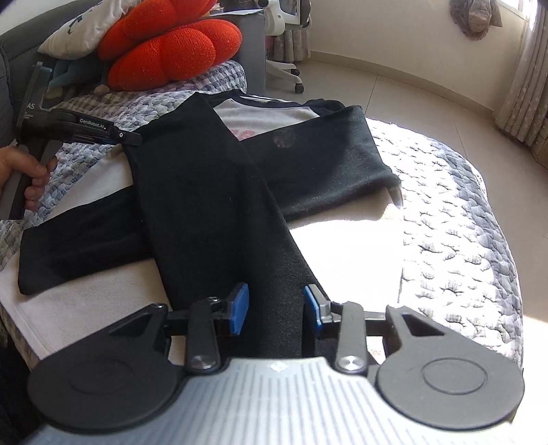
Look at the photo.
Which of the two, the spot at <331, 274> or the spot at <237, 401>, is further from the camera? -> The spot at <331, 274>.
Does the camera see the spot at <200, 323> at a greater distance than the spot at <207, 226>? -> No.
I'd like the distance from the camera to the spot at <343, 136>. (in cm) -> 28.5cm.
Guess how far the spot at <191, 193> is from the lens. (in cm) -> 21.9cm.
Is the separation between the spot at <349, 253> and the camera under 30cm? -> Yes.
